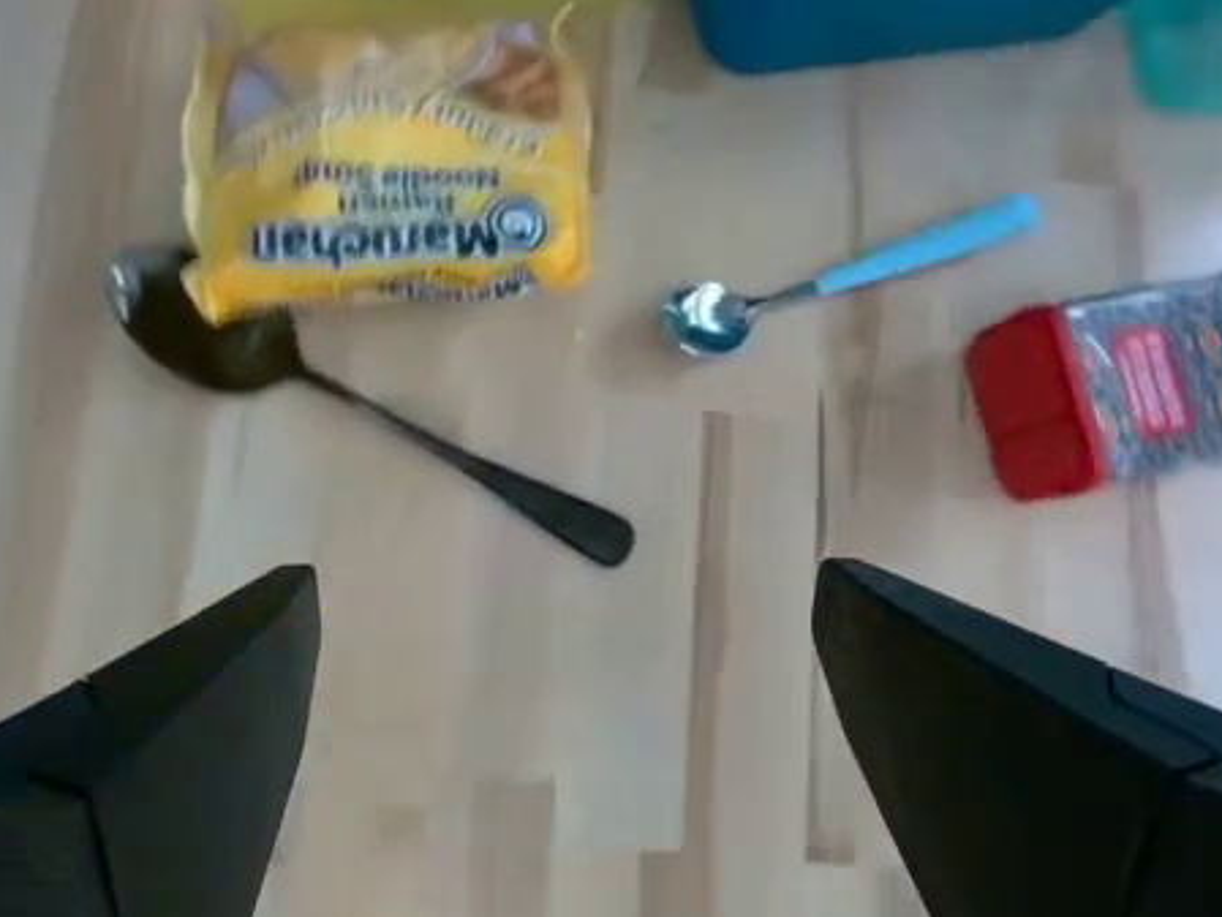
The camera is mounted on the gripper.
Input: From the camera's angle, does the dark-handled spoon near x=238, y=357 head right if it's pushed at the blue-handled spoon near x=708, y=314?
Output: yes
Input: Which direction, left or right, would you tug the snack bag near x=387, y=148 to get it nearer the middle of the image?
Output: right
Input: The arm sets a ruler down so it separates the dark-handled spoon near x=238, y=357 from the blue-handled spoon near x=708, y=314. Which side of the ruler is the dark-handled spoon near x=238, y=357 on in the image, right or left?
Output: left
